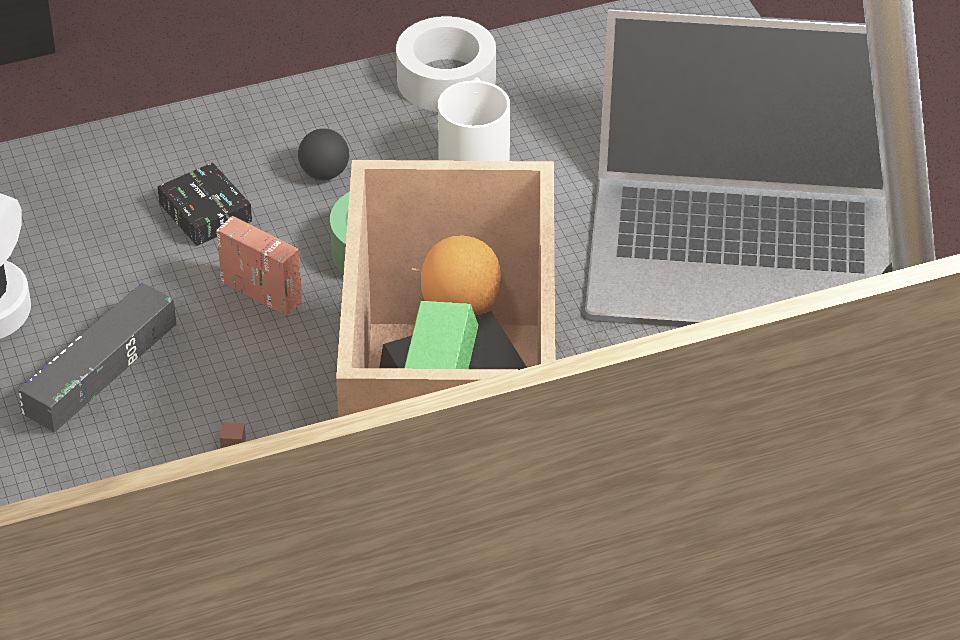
The distance of the cube at 232,434 from the ball at 323,154 is about 40 cm.
In this image, the depth of pixel 337,164 is roughly 294 cm.
By my estimate, the cube at 232,434 is 267 cm from the camera.
The ball at 323,154 lies at roughly 293 cm from the camera.
The z-distance from the camera to the box at 97,357 is 272 cm.
